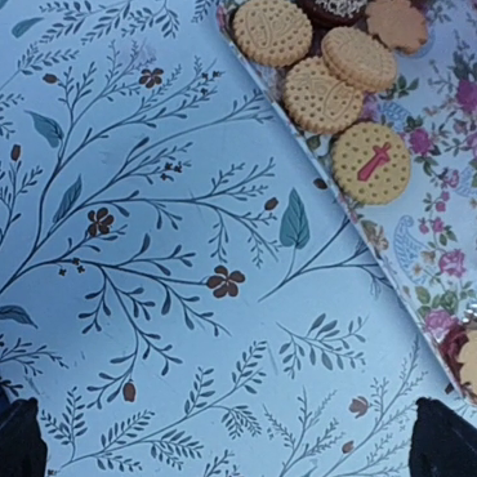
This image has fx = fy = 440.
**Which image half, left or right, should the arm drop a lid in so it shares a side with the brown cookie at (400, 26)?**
right

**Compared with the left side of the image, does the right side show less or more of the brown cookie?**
more

